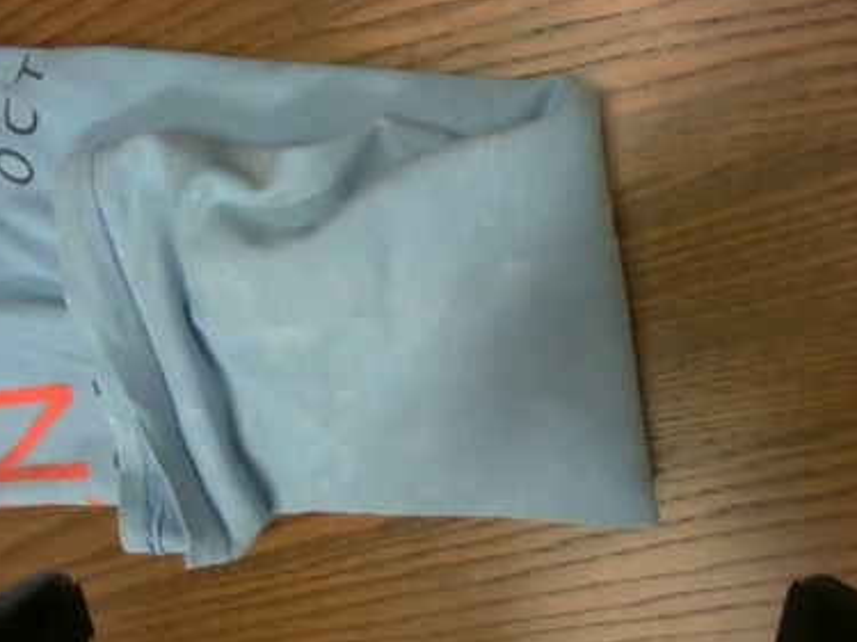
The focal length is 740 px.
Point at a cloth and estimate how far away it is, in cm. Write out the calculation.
Location: (202, 289)
Edges: (148, 552), (198, 56)
Size in the image = sqrt((198 - 148)^2 + (552 - 56)^2) = 499 px
True size: about 17.4 cm
Distance from the camera = focal length * true size / size in the image = 740 * 17.4 / 499 = 25.8 cm
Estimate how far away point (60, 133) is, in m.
0.267
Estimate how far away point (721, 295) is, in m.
0.236
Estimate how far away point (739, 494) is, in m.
0.253
